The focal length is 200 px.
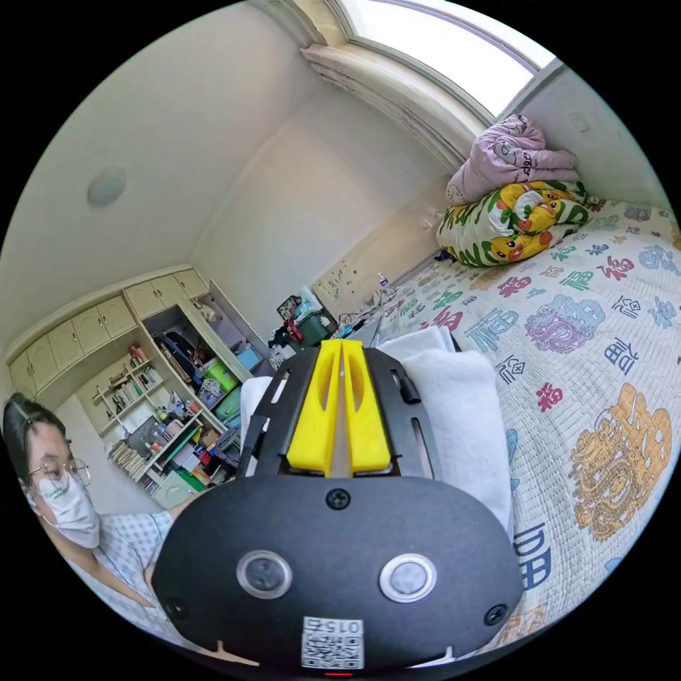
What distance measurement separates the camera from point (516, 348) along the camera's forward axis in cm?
58.5

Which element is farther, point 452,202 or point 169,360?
point 169,360

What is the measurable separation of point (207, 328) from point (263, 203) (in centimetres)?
306.3

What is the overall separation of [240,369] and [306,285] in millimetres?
2432

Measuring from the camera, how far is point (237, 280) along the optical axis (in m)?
4.354

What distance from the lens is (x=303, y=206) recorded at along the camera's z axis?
329.3cm

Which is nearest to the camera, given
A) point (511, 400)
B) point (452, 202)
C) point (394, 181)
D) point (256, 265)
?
point (511, 400)

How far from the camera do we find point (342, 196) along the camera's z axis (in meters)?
3.069

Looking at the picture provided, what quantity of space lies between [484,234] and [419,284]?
1.299 metres

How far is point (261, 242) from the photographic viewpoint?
3.809m

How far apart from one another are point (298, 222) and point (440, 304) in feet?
10.955

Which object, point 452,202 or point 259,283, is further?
point 259,283

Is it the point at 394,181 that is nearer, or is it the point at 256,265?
the point at 394,181

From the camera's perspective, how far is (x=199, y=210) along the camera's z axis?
3.189m

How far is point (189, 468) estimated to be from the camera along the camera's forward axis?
280.7cm

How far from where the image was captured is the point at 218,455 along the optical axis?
2739 millimetres

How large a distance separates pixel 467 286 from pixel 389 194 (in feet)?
8.754

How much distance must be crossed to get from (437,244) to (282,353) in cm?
352.5

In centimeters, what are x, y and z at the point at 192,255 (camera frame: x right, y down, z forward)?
(-412.5, -243.6, 428.1)

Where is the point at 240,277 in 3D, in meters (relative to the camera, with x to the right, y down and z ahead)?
(-2.436, -1.613, 4.285)

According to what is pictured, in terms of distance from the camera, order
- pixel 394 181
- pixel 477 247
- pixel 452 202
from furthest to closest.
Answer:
pixel 394 181 > pixel 452 202 > pixel 477 247

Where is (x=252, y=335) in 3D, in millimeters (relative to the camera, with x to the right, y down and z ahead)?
(-2327, -243, 4893)

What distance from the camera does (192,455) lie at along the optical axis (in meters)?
3.035
